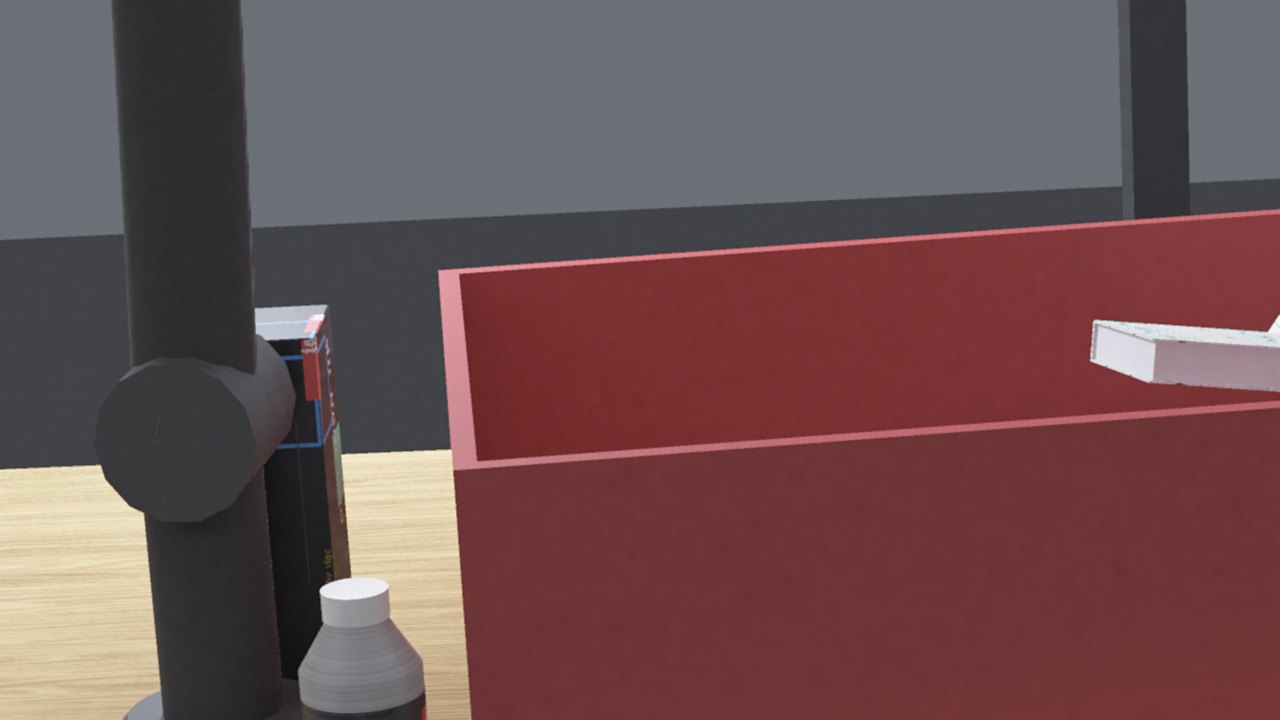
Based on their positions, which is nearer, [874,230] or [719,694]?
[719,694]

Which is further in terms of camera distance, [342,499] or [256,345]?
[342,499]

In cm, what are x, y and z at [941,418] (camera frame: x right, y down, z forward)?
(16.7, 3.2, 192.1)

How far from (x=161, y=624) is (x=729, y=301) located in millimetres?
430

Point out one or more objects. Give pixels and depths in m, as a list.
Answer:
- bottle (361, 659): 1.506 m

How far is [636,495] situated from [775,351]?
404 millimetres

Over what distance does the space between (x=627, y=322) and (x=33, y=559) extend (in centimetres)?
38.2

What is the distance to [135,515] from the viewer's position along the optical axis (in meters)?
2.071

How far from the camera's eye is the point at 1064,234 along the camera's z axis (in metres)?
1.901

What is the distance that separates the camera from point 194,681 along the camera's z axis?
5.232 ft

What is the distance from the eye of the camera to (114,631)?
185.9 cm

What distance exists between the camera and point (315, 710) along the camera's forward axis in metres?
1.513

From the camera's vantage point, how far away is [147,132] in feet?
5.027

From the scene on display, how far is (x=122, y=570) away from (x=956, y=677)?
605mm

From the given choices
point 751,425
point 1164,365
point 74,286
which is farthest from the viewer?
point 74,286

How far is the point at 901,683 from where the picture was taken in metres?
1.543

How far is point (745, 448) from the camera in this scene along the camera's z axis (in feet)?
4.958

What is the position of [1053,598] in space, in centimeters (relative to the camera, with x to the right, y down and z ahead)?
(18.3, 10.6, 153.8)
